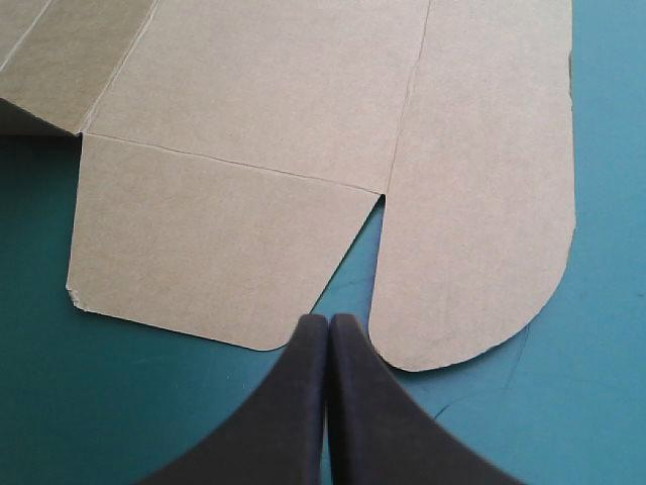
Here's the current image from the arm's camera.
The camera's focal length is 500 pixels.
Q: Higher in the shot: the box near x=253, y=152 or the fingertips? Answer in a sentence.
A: The box near x=253, y=152 is higher in the shot.
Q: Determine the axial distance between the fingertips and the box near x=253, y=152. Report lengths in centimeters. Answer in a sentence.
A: The remaining forward travel before the fingers are even with the box near x=253, y=152 is 15.4 centimeters.
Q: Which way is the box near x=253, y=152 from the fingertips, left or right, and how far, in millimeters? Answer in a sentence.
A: Relative to the jaws, the side-to-side position of the box near x=253, y=152 is 38 millimeters left.
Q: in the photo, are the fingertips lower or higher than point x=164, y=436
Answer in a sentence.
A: In the photo, the fingertips appear higher than point x=164, y=436.
